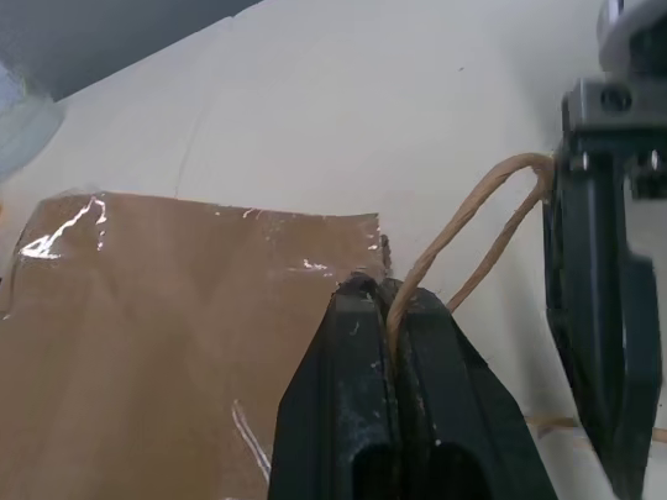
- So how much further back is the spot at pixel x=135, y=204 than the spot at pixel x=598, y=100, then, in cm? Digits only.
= 3.5
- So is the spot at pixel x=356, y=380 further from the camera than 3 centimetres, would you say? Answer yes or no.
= yes
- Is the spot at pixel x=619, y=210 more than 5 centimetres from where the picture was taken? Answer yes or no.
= yes
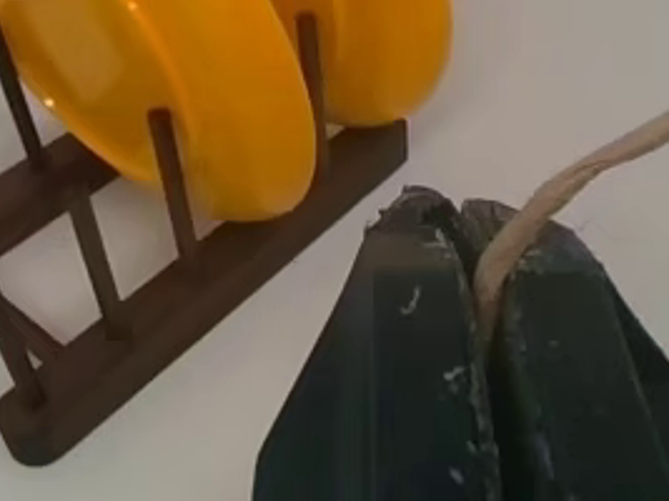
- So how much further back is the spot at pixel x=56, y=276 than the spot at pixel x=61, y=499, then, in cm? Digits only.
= 6.6
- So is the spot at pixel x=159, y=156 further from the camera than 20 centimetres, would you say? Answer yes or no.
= yes
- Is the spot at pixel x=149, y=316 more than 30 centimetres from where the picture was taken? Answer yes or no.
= yes
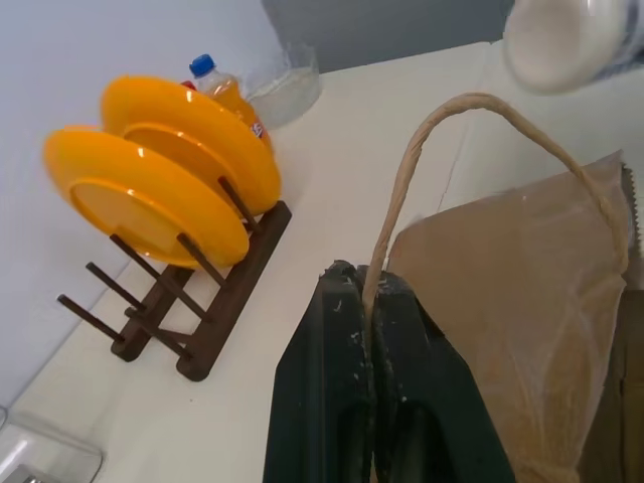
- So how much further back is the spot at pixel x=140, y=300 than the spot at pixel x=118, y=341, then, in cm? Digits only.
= 6.1
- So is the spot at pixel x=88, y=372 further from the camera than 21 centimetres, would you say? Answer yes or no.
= yes
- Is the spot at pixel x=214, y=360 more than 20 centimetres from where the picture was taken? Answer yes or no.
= yes
